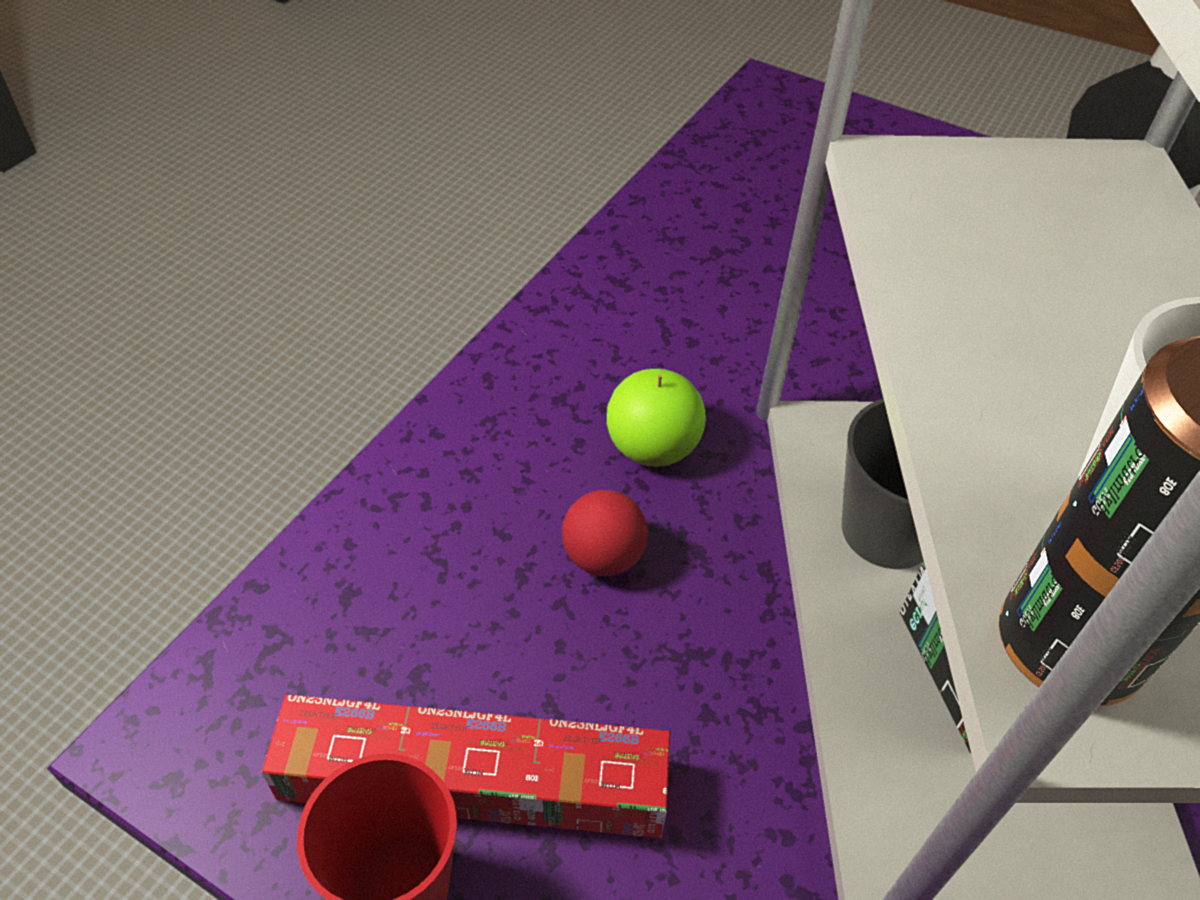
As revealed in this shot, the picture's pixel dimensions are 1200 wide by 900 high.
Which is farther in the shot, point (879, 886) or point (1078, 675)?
point (879, 886)

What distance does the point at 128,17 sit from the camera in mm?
2535

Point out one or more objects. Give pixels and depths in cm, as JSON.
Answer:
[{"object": "cup", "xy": [379, 832], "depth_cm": 54.5}]

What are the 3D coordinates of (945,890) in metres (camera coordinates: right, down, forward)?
(0.177, 0.226, 0.542)

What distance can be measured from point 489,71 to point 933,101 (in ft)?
3.328

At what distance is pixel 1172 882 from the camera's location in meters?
0.548

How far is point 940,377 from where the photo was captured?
1.543 feet

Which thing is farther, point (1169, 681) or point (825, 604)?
point (825, 604)

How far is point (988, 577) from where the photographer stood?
403 millimetres

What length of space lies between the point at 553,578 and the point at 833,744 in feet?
0.650

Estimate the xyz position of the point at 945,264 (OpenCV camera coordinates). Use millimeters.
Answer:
(170, -92, 520)

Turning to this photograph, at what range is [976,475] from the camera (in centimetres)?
43.5

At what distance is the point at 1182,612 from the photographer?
31.7cm

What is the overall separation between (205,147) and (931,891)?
7.175ft

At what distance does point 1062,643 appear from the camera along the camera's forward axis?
1.142 feet

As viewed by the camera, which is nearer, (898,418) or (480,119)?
(898,418)

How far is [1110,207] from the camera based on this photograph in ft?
1.817

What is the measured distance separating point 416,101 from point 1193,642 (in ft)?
7.265
